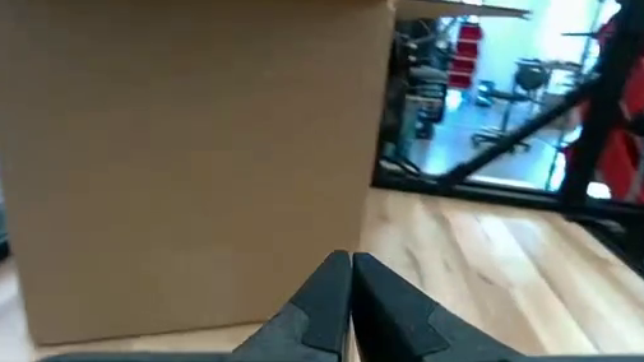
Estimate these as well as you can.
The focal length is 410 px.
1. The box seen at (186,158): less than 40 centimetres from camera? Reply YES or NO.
YES
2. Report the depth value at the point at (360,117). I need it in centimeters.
30.1 centimetres
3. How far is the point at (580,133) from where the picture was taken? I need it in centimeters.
67.0 centimetres
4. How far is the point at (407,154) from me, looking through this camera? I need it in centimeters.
75.1 centimetres
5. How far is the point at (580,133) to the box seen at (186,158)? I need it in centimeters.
64.8 centimetres
